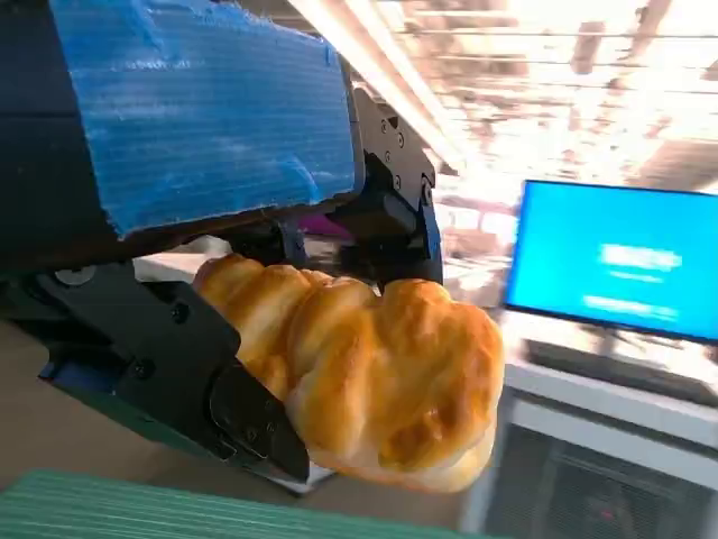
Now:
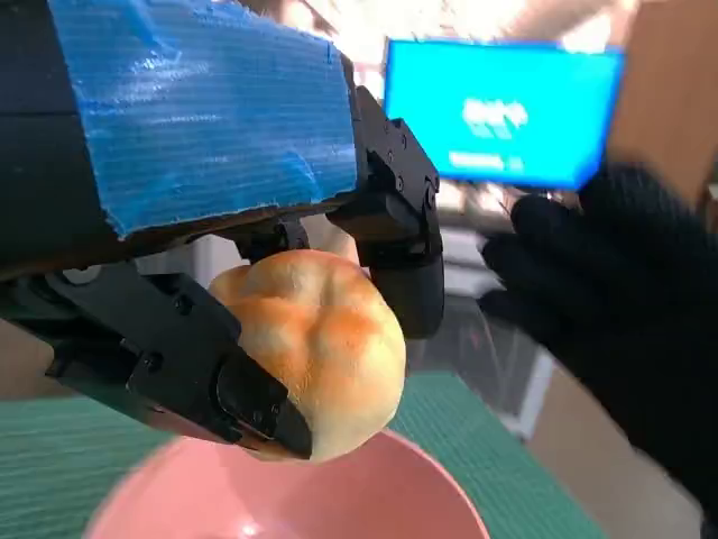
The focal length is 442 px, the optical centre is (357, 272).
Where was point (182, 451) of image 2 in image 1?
out of view
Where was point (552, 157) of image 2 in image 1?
[709, 313]
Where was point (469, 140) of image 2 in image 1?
[605, 285]
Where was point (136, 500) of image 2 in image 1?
out of view
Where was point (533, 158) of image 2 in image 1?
[684, 312]
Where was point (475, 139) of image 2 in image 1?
[613, 285]
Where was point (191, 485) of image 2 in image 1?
out of view
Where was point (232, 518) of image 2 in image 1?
out of view
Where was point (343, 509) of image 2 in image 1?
out of view
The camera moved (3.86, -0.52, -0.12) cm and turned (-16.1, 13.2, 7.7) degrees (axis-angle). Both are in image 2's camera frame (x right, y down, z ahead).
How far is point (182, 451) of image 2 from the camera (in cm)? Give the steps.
In image 1: out of view, so can't triangulate
Depth by eye ≈ 26.1 cm
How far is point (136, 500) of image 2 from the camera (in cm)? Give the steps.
In image 1: out of view, so can't triangulate
Depth by eye ≈ 22.9 cm
